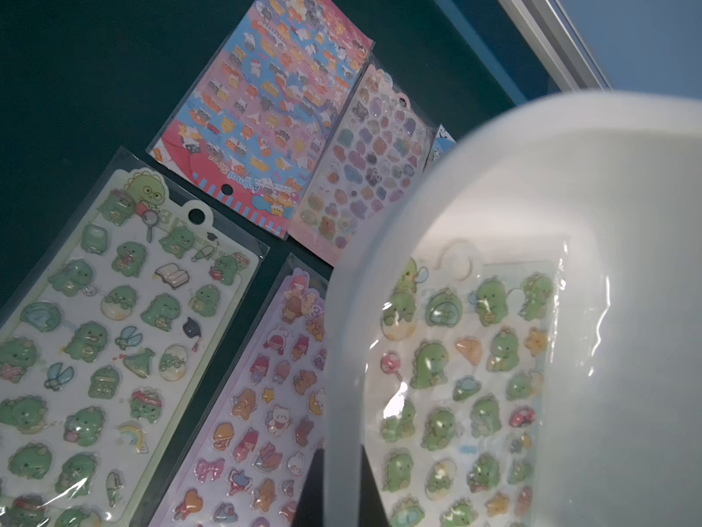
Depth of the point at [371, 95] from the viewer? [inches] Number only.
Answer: 11.1
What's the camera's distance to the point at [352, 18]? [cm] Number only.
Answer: 28.5
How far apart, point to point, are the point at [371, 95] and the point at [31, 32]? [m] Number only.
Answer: 0.229
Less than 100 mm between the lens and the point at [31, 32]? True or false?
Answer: false
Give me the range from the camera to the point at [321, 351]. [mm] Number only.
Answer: 214
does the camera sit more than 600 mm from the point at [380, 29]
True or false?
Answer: false
